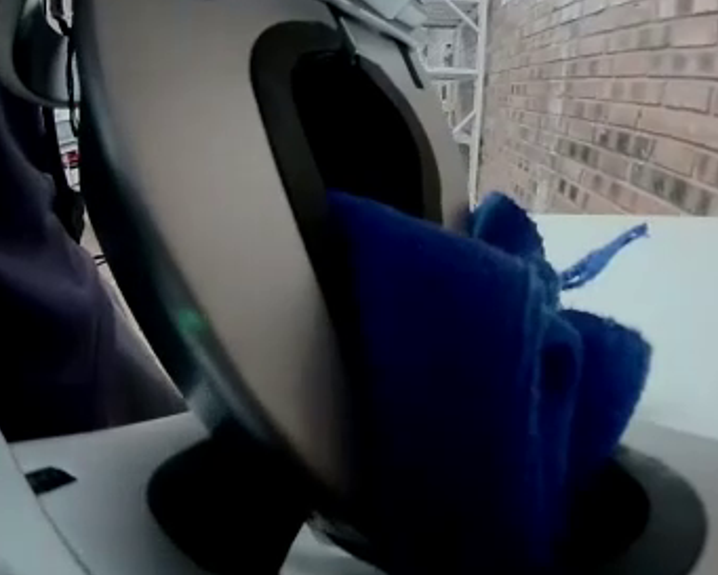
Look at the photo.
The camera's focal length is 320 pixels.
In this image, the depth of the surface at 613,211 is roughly 58.9 cm.
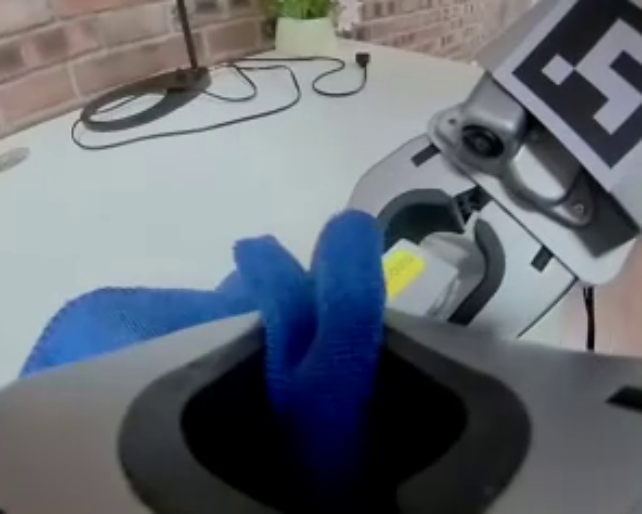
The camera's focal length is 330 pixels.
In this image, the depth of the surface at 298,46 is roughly 52.5 cm.
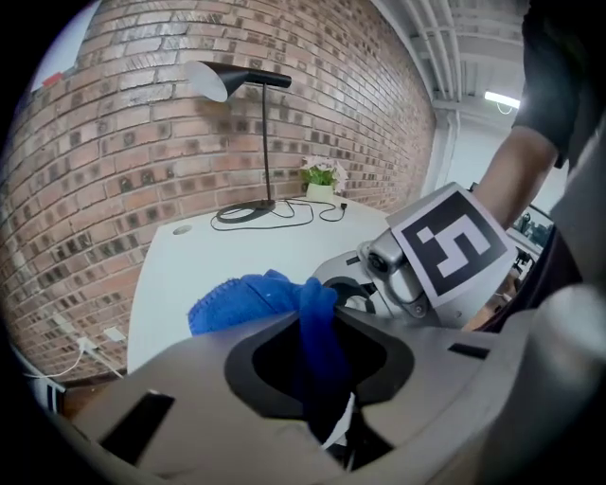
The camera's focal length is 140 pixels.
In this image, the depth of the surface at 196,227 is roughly 33.9 cm.
